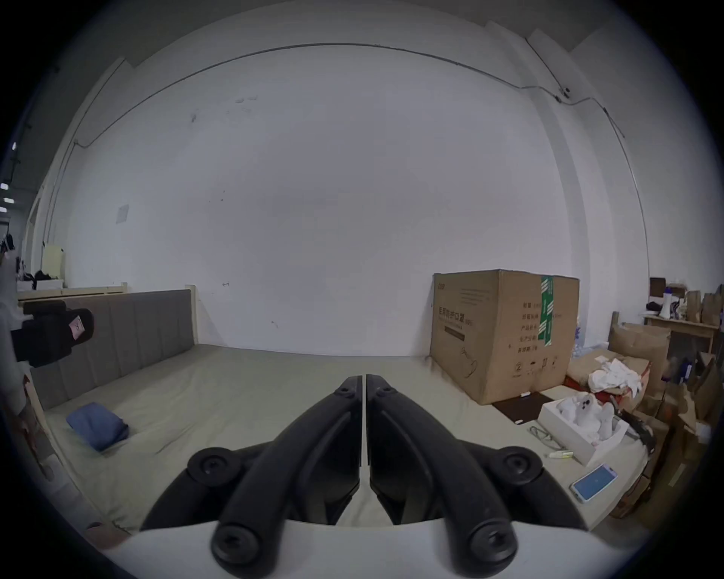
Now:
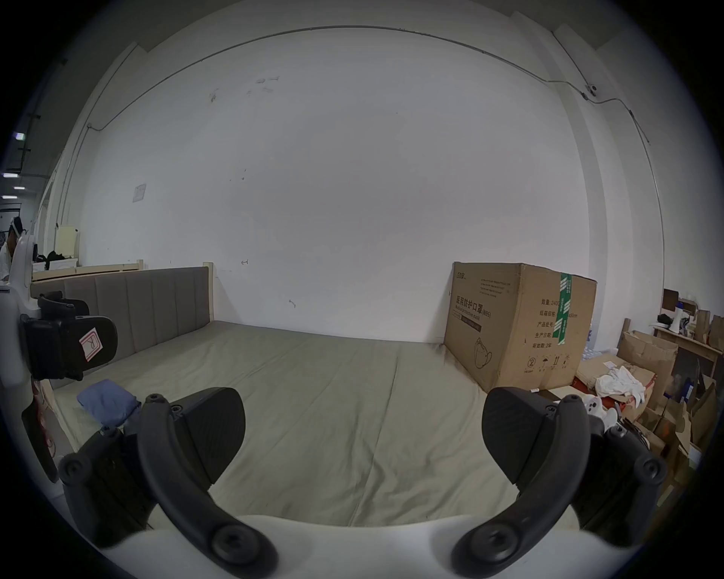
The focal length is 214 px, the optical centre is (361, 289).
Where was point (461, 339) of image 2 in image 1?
[446, 349]
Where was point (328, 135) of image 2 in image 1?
[304, 154]
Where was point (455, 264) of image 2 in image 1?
[435, 275]
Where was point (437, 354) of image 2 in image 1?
[424, 366]
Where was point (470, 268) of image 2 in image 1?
[450, 278]
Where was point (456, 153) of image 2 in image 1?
[431, 165]
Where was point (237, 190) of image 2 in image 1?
[217, 212]
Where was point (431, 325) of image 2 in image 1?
[416, 338]
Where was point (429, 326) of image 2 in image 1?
[414, 339]
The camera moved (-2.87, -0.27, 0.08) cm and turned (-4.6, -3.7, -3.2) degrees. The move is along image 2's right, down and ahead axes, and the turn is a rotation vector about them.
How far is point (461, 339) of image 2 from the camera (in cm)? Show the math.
Same point in image 1: (446, 349)
Lens distortion: too large to triangulate
Depth by eye ≈ 98.4 cm
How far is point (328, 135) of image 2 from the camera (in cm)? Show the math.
Same point in image 1: (304, 154)
Lens distortion: too large to triangulate
Depth by eye ≈ 109.0 cm
